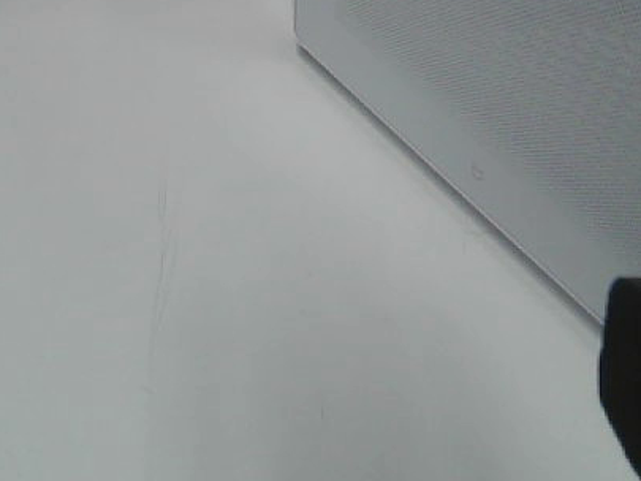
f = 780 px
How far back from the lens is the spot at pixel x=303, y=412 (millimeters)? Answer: Around 377 mm.
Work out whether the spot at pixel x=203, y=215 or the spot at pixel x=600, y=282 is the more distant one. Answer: The spot at pixel x=203, y=215.
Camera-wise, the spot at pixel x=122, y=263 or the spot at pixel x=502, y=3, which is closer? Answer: The spot at pixel x=502, y=3.
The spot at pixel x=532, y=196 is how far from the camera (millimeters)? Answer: Around 397 mm.
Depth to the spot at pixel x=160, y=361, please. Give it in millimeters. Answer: Around 390 mm.
